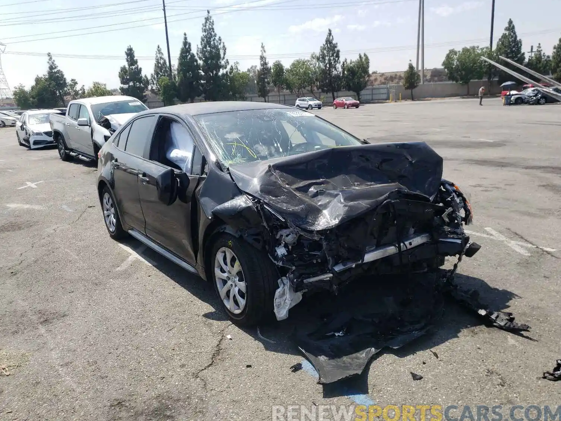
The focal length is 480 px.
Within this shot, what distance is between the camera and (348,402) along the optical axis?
2933 millimetres

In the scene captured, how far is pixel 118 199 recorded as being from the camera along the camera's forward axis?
19.2 ft

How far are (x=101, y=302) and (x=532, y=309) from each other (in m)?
3.91

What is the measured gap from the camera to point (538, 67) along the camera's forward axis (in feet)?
224

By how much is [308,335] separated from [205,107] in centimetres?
273

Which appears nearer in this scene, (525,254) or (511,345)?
(511,345)

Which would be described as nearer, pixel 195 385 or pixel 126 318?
pixel 195 385

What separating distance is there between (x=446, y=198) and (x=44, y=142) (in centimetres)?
1817

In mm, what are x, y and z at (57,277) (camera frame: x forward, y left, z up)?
(5366, 2518, -761)

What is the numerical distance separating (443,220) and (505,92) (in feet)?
145

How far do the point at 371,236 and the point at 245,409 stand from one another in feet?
5.00

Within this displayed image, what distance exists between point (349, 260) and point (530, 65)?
77.1 meters

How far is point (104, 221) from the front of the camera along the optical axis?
724cm

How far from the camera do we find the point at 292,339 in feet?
12.0

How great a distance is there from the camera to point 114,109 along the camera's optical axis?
41.9 ft

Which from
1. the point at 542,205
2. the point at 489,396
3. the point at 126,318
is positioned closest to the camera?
the point at 489,396

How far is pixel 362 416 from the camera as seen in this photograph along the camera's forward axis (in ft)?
9.17

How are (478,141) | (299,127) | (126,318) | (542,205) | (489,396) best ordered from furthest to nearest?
1. (478,141)
2. (542,205)
3. (299,127)
4. (126,318)
5. (489,396)

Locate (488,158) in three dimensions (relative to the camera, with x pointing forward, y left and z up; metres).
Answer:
(11.68, -5.08, 1.27)

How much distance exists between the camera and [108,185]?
6.06 metres

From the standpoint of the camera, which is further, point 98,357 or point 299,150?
point 299,150

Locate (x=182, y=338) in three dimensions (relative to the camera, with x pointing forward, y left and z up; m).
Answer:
(3.86, 0.79, -1.03)

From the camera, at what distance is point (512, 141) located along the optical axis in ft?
48.2
